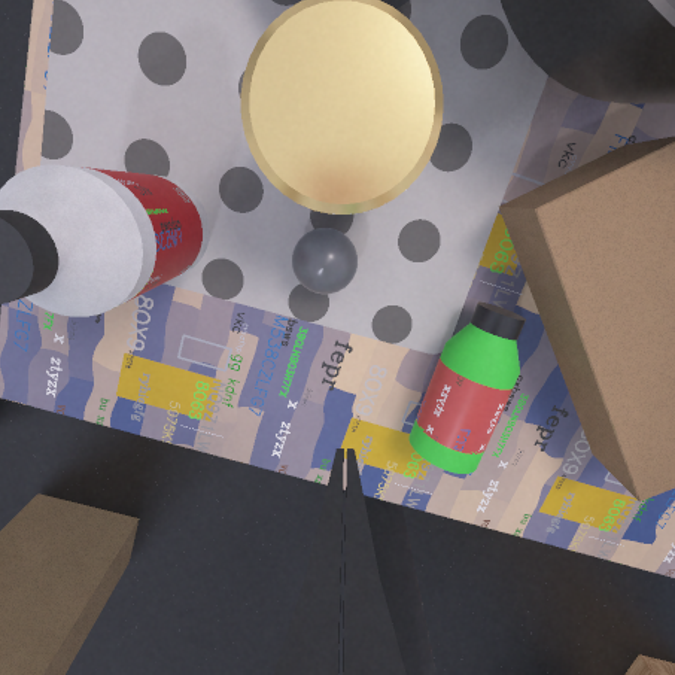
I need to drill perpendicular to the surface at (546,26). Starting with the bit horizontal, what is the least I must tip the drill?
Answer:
7 deg.
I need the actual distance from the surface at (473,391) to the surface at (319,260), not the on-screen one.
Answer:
11.8 cm.
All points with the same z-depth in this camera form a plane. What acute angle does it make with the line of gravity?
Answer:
71 deg.
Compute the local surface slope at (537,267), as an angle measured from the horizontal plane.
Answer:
90 deg.
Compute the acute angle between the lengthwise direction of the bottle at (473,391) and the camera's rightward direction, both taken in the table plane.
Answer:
73 deg.
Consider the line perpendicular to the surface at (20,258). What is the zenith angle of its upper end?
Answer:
0 deg.
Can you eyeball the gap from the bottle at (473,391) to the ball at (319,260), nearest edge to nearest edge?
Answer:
7.3 cm.
